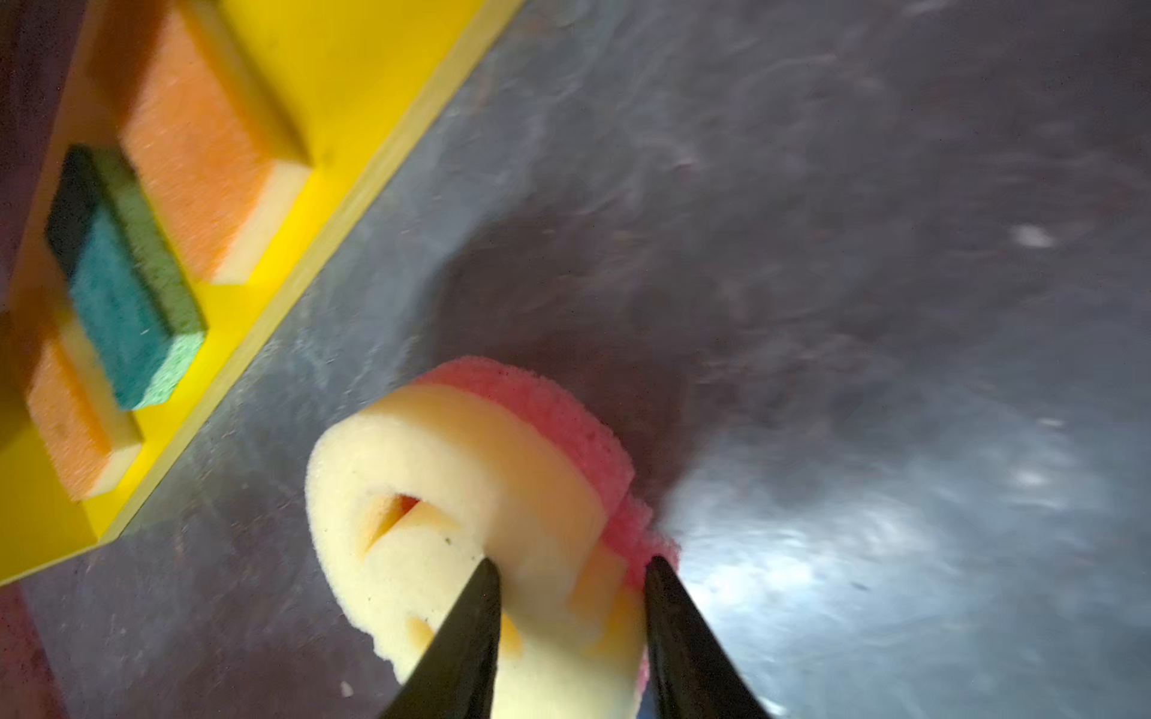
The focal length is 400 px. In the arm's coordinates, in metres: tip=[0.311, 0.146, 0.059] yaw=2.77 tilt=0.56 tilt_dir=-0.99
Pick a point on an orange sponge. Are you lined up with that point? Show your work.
Orange sponge: at (210, 145)
Going straight down, the gripper lands at: (563, 580)
Error right in the image ~ -0.158 m
Error up in the image ~ 0.113 m
Image right, in the arm's axes = (cos(yaw), sin(yaw)) = (cos(2.77), sin(2.77)) = (-0.932, 0.363)
Image up, in the arm's axes = (-sin(yaw), cos(yaw)) = (-0.363, -0.932)
Move = error right * image right + error up * image up = -0.158 * (-0.932, 0.363) + 0.113 * (-0.363, -0.932) = (0.106, -0.163) m
Target = tip + move = (0.311, 0.146) + (0.106, -0.163) = (0.417, -0.017) m
Distance to move = sqrt(0.106**2 + (-0.163)**2) = 0.194 m
Lined up (within 0.02 m)? 0.194 >= 0.02, so no
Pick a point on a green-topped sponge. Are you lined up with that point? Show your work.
Green-topped sponge: at (133, 303)
Going straight down, the gripper lands at: (563, 580)
Error right in the image ~ -0.237 m
Error up in the image ~ 0.055 m
Image right, in the arm's axes = (cos(yaw), sin(yaw)) = (cos(2.77), sin(2.77)) = (-0.932, 0.363)
Image up, in the arm's axes = (-sin(yaw), cos(yaw)) = (-0.363, -0.932)
Move = error right * image right + error up * image up = -0.237 * (-0.932, 0.363) + 0.055 * (-0.363, -0.932) = (0.201, -0.137) m
Target = tip + move = (0.311, 0.146) + (0.201, -0.137) = (0.512, 0.009) m
Distance to move = sqrt(0.201**2 + (-0.137)**2) = 0.243 m
Lined up (within 0.02 m)? 0.243 >= 0.02, so no
